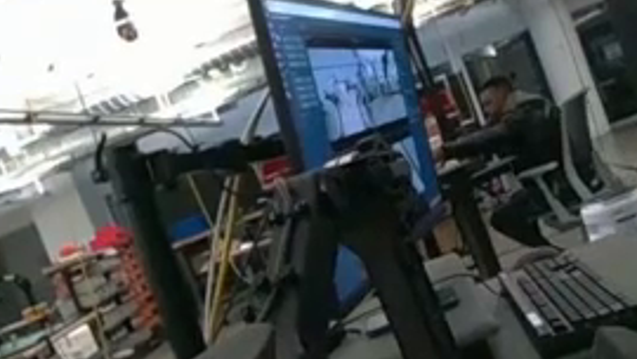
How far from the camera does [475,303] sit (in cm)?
114.3

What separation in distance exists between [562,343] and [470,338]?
132mm

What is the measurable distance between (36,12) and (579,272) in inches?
172.74

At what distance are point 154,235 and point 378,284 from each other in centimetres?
50.2

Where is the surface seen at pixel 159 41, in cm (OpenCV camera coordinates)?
(-99.7, -86.6, 497.7)

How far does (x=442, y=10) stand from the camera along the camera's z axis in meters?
5.22

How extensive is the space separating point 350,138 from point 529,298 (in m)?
0.38

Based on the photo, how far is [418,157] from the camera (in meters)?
1.42

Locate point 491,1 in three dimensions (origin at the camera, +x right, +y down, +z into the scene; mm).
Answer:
(1187, -1203, 5198)

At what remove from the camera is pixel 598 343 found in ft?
0.33

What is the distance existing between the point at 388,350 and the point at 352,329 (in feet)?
0.52

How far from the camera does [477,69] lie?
519.4 cm

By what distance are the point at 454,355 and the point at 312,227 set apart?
0.656 feet

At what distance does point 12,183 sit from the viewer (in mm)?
5252

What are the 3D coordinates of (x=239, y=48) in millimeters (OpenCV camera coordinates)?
(-492, -828, 4982)

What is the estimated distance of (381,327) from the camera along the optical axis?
3.629ft

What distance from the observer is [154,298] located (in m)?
1.07

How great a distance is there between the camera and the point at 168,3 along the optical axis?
4.95 m
